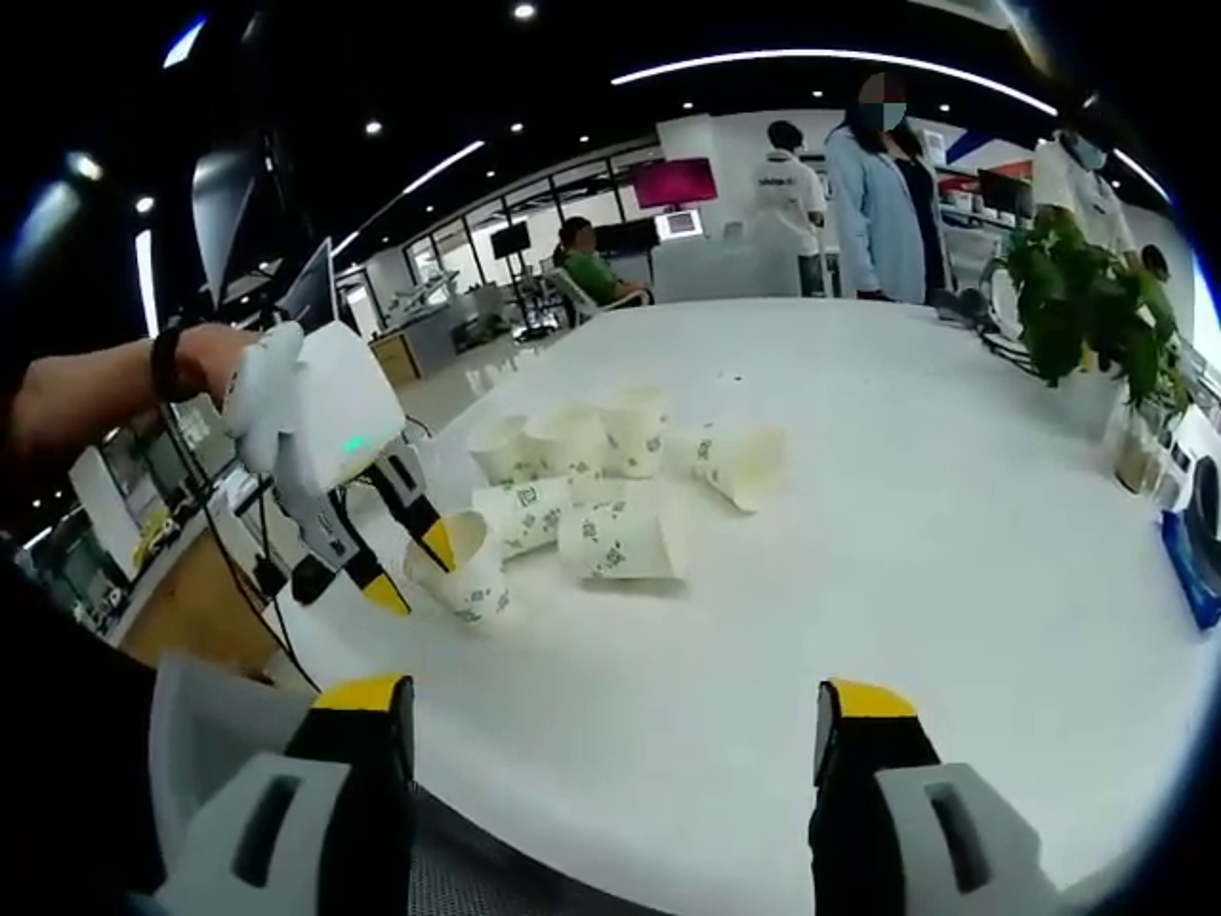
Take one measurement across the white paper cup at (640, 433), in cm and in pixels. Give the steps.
Actual span ≈ 5.4 cm
Edge pixels: (607, 433), (662, 433)
Span in pixels = 662 − 607 = 55 px
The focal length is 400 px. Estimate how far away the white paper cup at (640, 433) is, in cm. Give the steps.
Depth = focal length × actual span / span in pixels = 400 × 5.4 / 55 = 39.3 cm
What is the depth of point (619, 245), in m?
4.14
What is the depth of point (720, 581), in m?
0.29
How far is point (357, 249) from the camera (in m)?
4.15
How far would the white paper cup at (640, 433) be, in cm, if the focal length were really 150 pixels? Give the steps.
Depth = focal length × actual span / span in pixels = 150 × 5.4 / 55 = 14.7 cm
